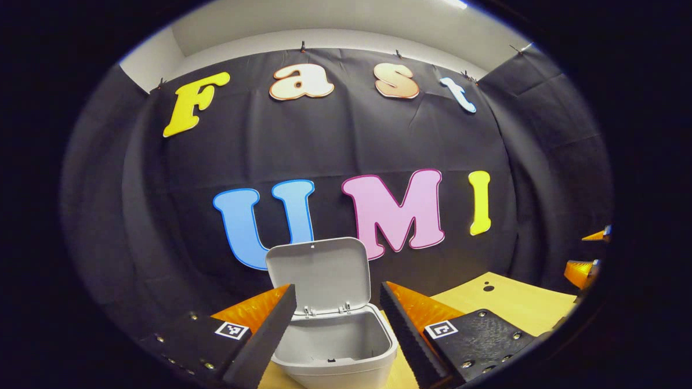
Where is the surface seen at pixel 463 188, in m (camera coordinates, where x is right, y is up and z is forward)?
(0.463, 0.034, 0.628)

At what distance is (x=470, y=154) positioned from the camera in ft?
2.11

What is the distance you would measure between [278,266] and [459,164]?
2.376ft

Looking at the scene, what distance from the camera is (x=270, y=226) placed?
53.9 centimetres

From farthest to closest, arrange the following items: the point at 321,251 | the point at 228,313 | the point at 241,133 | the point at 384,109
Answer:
the point at 384,109 > the point at 241,133 > the point at 321,251 > the point at 228,313

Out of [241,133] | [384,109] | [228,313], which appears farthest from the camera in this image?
[384,109]

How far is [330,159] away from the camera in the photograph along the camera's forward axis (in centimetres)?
58.3

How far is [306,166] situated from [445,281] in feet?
2.52

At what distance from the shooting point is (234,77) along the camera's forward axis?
0.54 metres

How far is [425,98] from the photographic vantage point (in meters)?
0.65

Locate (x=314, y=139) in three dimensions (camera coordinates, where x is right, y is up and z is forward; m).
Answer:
(-0.102, 0.208, 0.583)

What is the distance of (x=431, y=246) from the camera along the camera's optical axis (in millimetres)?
615

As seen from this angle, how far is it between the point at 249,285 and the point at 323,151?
0.59 meters

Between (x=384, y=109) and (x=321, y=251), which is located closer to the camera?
(x=321, y=251)

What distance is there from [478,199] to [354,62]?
34.11 inches

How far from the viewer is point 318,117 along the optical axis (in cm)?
59.2

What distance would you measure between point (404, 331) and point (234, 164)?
2.099 feet

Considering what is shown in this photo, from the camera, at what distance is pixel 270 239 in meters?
0.54

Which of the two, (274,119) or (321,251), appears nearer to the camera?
(321,251)

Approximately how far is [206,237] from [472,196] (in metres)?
1.03

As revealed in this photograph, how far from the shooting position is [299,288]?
1.074 ft

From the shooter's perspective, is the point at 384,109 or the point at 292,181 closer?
the point at 292,181

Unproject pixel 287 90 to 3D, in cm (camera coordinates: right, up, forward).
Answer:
(-21.6, 45.4, 58.0)
